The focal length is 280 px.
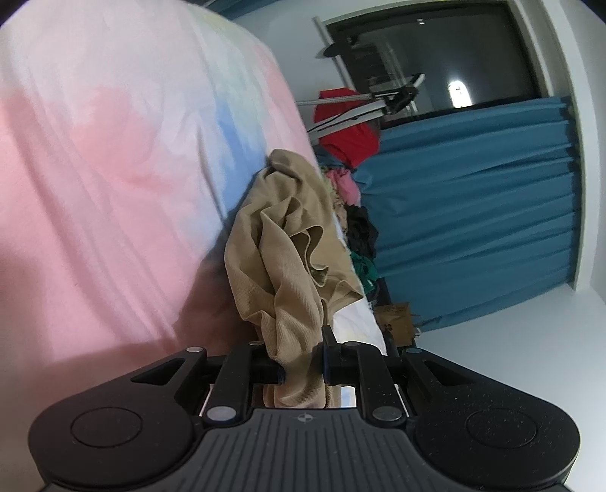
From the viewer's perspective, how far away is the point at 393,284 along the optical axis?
2048 millimetres

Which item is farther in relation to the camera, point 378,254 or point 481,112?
point 378,254

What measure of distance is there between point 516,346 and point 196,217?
7.529 ft

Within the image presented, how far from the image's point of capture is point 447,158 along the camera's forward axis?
1516mm

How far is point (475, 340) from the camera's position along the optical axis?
1.92 meters

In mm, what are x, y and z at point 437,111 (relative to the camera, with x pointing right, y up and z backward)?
(836, 1000, -1500)

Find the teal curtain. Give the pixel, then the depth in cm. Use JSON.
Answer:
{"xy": [473, 211], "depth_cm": 167.6}

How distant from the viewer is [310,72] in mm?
1397

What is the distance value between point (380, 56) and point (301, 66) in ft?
1.73

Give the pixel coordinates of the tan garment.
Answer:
[291,242]

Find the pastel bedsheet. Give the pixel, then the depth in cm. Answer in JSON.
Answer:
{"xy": [125, 159], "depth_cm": 13.9}

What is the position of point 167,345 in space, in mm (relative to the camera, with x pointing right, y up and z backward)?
(-81, -46, -144)

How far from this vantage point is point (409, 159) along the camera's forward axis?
1.53 metres

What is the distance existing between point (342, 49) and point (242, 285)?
1.80 metres

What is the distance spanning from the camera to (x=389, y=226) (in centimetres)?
183.8

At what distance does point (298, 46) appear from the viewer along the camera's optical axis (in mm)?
1317

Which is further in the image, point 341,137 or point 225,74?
point 341,137

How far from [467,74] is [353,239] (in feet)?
4.68

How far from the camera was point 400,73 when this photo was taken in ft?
4.77
